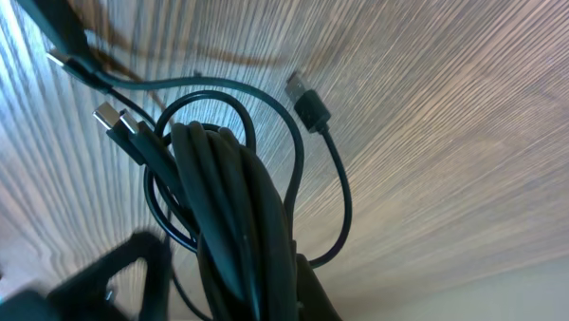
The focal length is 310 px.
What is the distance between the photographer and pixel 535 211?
29.4 cm

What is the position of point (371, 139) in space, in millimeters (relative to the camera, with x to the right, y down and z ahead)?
(56, -14, 199)

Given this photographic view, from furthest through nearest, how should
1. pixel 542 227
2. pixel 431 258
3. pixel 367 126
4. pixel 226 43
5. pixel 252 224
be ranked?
pixel 431 258 > pixel 542 227 > pixel 367 126 > pixel 226 43 > pixel 252 224

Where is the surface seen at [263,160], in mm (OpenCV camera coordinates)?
(-15, 0, 216)

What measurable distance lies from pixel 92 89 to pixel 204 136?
114 mm

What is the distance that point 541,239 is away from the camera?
0.357 metres

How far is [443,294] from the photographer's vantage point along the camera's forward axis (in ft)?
1.911

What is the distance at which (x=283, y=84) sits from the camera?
0.527 ft

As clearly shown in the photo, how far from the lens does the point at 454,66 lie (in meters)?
0.152

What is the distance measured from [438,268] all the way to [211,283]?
0.469 meters

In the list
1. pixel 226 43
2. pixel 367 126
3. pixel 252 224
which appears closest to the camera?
pixel 252 224

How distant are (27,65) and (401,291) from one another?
61.6cm

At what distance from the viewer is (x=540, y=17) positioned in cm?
13.2

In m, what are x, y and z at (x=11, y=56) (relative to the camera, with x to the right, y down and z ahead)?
(-0.129, -0.049, 0.143)

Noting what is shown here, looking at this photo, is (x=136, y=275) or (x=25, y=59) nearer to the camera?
(x=25, y=59)

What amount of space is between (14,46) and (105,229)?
0.224 meters

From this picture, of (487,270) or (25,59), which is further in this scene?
(487,270)

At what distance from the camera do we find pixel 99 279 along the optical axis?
13.9 cm

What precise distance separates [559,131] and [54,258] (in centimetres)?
53.2

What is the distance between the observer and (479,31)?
13.7cm

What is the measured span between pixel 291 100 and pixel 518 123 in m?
0.142

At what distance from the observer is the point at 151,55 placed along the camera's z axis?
0.474ft

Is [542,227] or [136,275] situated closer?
[542,227]
